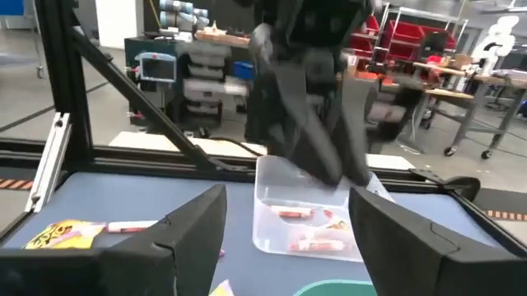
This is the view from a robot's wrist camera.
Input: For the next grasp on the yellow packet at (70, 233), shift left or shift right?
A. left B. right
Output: A. left
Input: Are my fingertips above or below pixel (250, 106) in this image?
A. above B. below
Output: B. below
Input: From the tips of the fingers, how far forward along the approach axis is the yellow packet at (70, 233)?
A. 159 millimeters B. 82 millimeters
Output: A. 159 millimeters
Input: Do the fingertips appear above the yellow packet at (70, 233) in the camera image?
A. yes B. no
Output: A. yes
